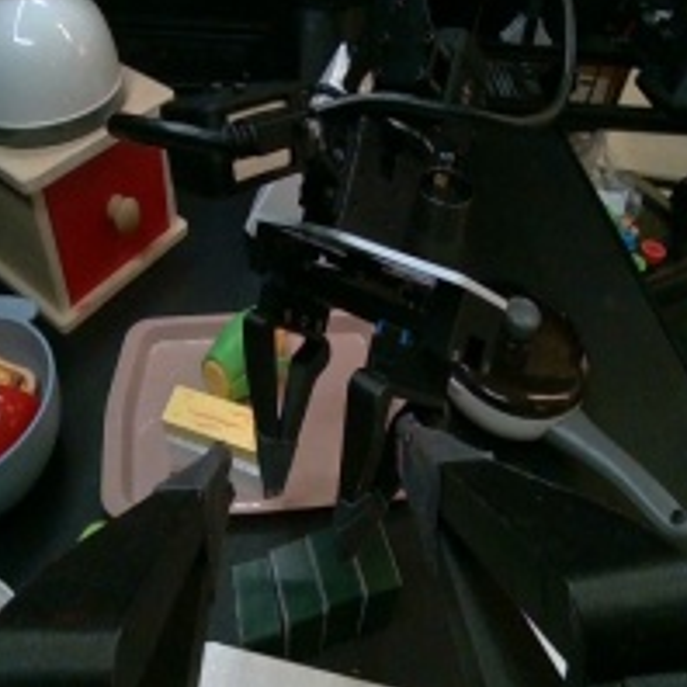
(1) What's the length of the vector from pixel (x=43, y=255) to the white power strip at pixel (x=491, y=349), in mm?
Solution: I don't see any white power strip in this image.
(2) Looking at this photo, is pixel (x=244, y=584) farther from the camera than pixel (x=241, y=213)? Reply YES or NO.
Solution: NO
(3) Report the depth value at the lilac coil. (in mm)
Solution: I don't see a lilac coil.
